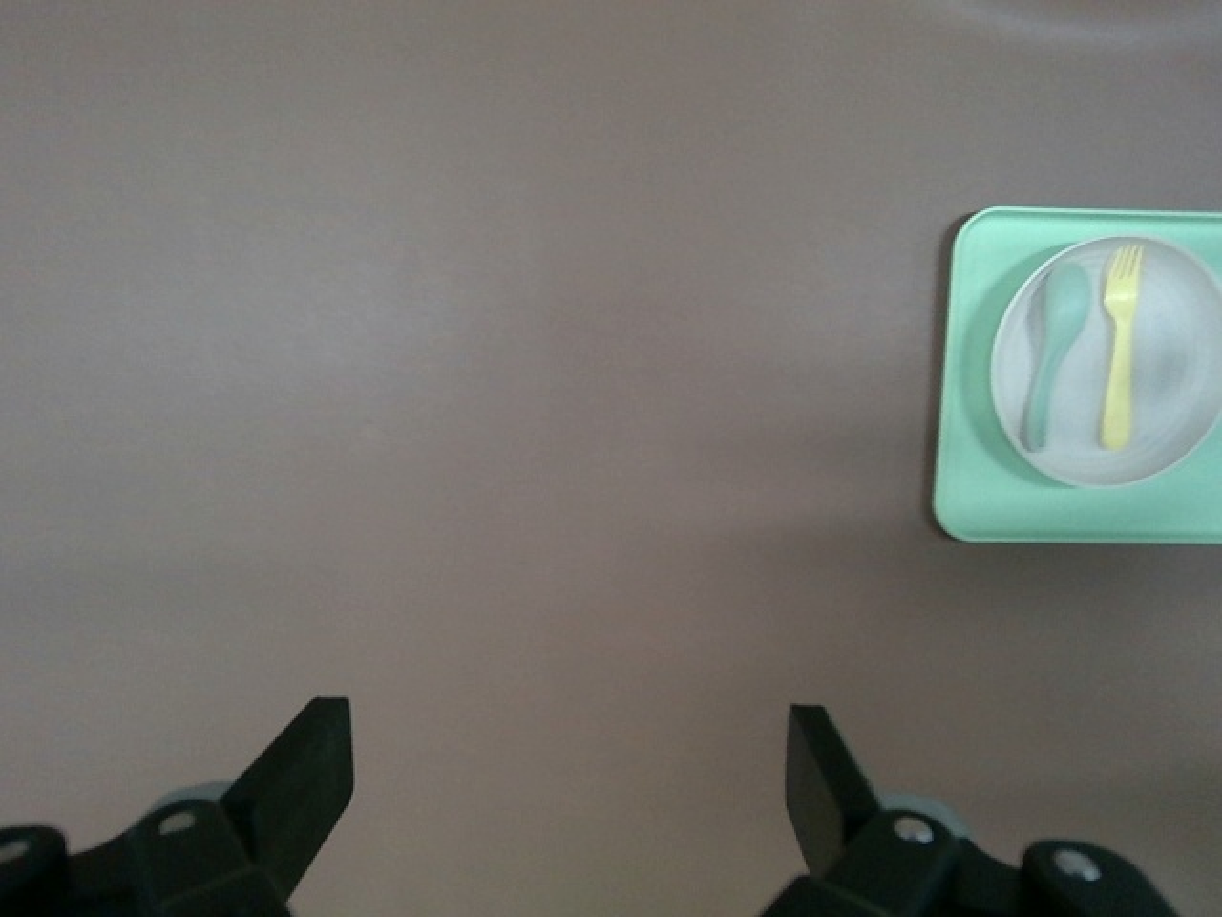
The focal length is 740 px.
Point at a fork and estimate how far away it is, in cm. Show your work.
Position in the image: (1121, 281)
Endpoints: (1112, 449), (1125, 245)
Size in the image = sqrt((1125 - 1112)^2 + (449 - 245)^2) = 204 px
Physical size: about 16.1 cm
Depth = focal length * physical size / size in the image = 740 * 16.1 / 204 = 58.4 cm
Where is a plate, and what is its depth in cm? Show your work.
Position in the image: (1177, 325)
Endpoints: (1106, 237), (1106, 486)
Size in the image = 486 - 237 = 249 px
Physical size: about 19.6 cm
Depth = focal length * physical size / size in the image = 740 * 19.6 / 249 = 58.2 cm
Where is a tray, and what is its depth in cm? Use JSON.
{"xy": [990, 495], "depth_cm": 60.9}
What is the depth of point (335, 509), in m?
0.590
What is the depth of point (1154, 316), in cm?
58.6
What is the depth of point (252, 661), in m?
0.603
